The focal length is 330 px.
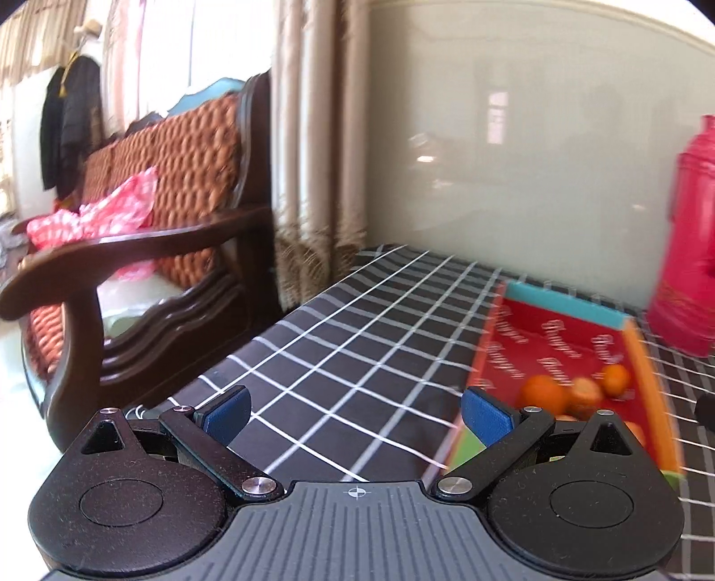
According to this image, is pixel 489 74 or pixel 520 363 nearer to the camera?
pixel 520 363

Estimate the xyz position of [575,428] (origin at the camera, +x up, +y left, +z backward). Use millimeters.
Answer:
(-36, -66, -81)

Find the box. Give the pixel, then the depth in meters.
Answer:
(559, 331), 0.340 meters

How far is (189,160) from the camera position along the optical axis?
709 millimetres

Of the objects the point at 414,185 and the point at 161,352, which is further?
the point at 414,185

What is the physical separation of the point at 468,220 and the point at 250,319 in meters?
0.514

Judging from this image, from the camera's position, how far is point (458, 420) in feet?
0.811

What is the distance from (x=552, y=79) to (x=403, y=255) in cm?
43.6

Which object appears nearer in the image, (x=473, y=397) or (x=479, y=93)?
(x=473, y=397)

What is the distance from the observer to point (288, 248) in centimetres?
62.6

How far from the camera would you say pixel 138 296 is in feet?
2.045

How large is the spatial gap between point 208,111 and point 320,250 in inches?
19.13

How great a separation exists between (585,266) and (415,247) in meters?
0.339

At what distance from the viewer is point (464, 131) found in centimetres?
52.4

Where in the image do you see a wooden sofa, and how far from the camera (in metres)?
(178,186), 0.739 metres

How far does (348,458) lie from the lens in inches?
8.52

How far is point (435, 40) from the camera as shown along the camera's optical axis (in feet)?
1.538

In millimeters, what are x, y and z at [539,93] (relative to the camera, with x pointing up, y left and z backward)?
(371, -314, -421)

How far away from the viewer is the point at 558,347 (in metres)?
0.333
